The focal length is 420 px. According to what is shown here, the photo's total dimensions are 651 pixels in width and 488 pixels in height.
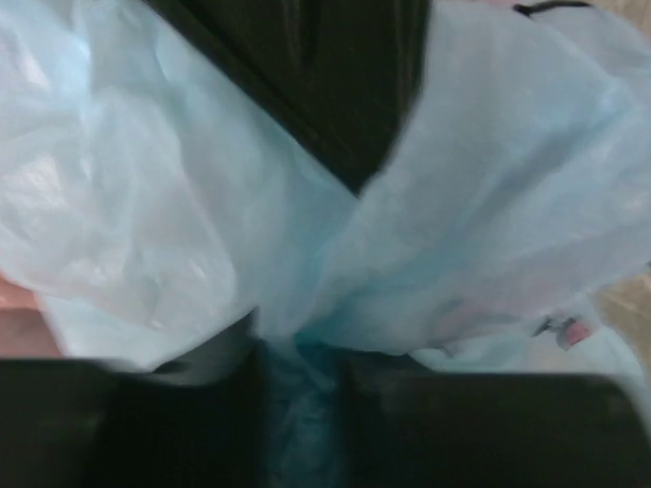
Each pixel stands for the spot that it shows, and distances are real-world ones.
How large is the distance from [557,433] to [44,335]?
0.328 meters

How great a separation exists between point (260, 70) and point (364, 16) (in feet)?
0.071

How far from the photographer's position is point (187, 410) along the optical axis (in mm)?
63

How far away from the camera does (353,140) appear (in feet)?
0.271

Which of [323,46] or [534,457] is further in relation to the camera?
[323,46]

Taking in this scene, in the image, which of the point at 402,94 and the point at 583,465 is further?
the point at 402,94

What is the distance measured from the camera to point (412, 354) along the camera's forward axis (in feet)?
0.301

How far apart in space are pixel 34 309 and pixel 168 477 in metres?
0.281

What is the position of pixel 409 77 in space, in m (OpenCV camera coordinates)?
(0.017, -0.033, 0.081)

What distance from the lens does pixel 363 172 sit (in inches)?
3.35

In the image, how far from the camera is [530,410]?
0.033m

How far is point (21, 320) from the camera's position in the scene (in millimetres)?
274

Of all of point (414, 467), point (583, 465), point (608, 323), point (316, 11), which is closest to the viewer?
point (583, 465)

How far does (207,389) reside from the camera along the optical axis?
7.2cm

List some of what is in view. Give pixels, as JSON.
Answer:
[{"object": "plastic bag", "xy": [499, 198]}]

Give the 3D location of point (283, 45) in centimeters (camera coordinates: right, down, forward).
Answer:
(-0.7, -3.6, 7.4)

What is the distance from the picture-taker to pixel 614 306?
0.815 ft
